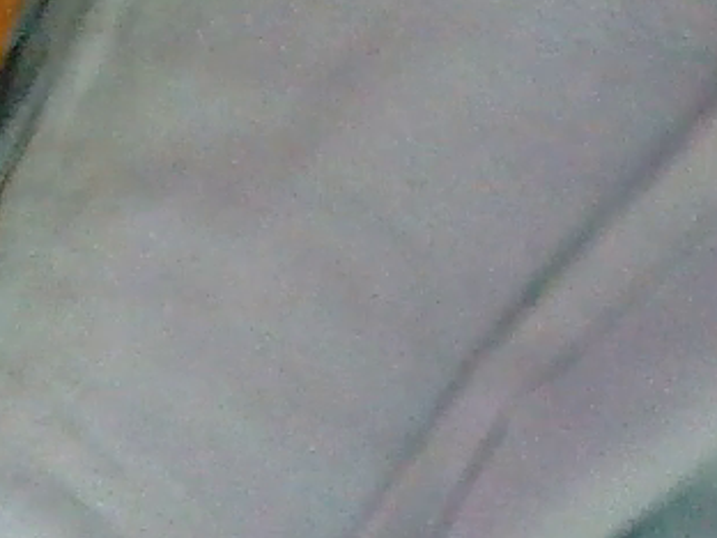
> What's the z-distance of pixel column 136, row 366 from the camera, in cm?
31.4 cm.
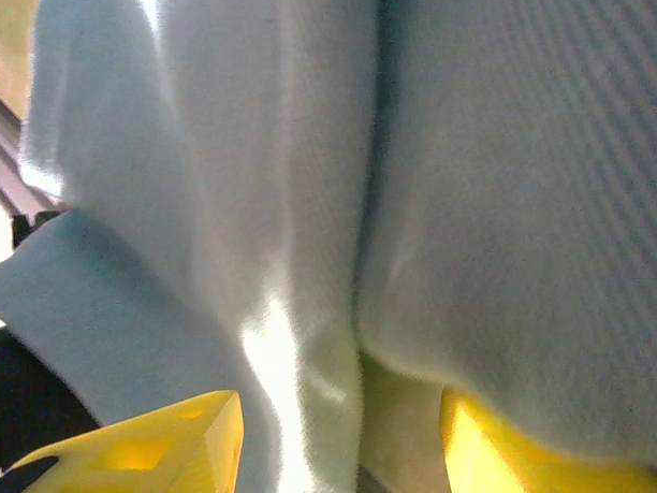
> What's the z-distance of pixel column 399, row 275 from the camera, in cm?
9.7 cm.
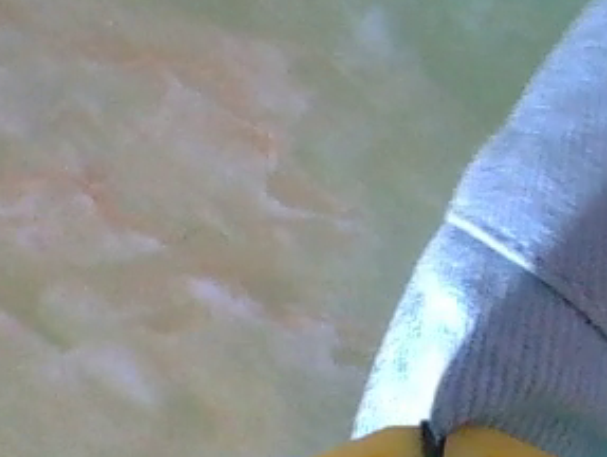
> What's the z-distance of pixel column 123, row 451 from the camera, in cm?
17.8 cm.
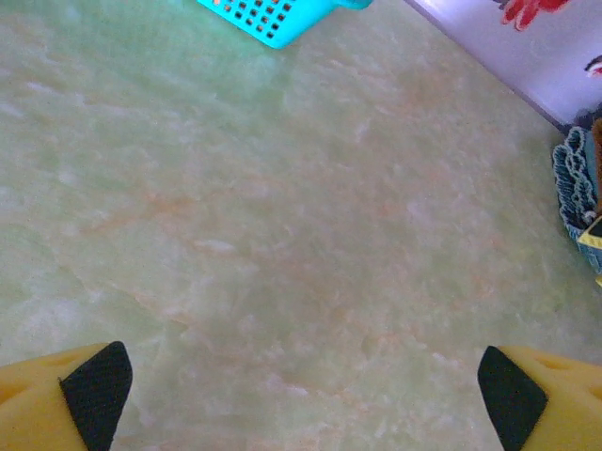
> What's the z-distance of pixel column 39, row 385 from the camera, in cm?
6.8 cm.
